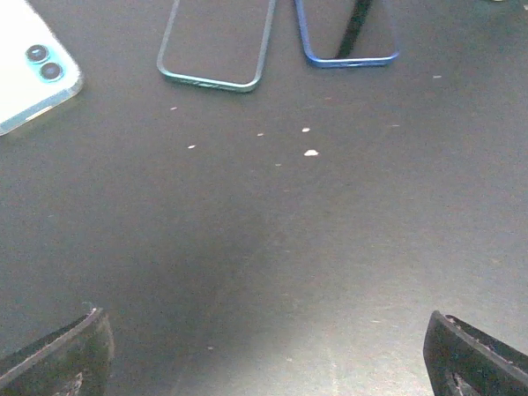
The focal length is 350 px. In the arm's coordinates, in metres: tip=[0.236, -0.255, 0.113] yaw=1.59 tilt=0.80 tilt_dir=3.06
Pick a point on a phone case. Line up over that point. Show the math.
Phone case: at (209, 83)
Where the gripper would land: (249, 335)
Gap right in the picture: about -0.033 m
Gap up in the picture: about 0.166 m
Picture right, in the arm's axes = (cos(yaw), sin(yaw)) = (cos(1.59), sin(1.59)) = (-0.019, 1.000)
Picture up, in the arm's axes = (-sin(yaw), cos(yaw)) = (-1.000, -0.019)
Move = gap right * picture right + gap up * picture up = -0.033 * (-0.019, 1.000) + 0.166 * (-1.000, -0.019) = (-0.165, -0.036) m
Target = tip + move = (0.236, -0.255) + (-0.165, -0.036) = (0.071, -0.291) m
Length of the move = sqrt((-0.165)^2 + (-0.036)^2) = 0.169 m
Lined up before the move (within 0.02 m)? 0.169 >= 0.02, so no
